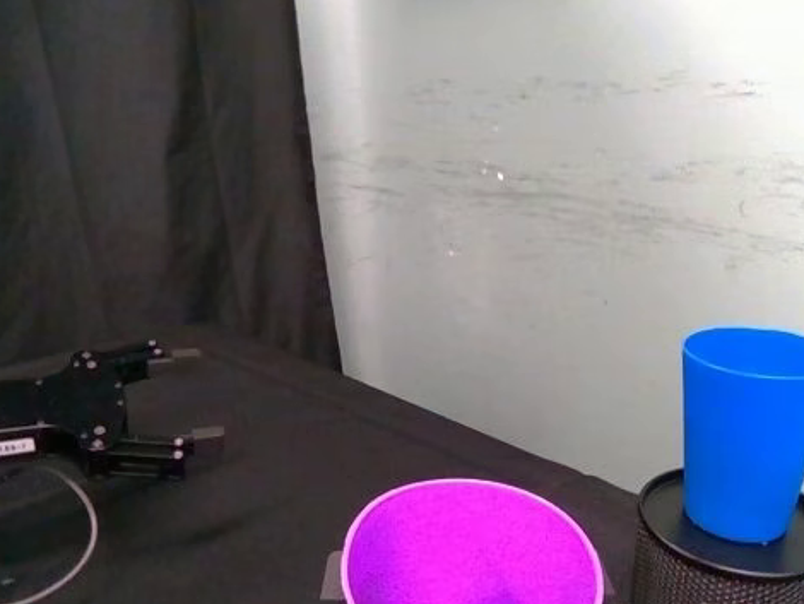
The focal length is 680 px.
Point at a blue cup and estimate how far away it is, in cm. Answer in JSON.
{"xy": [760, 387], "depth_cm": 25.7}
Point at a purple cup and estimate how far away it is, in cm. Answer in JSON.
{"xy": [471, 579], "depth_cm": 16.4}
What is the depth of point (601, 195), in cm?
76.2
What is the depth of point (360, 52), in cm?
96.4
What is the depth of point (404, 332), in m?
1.067
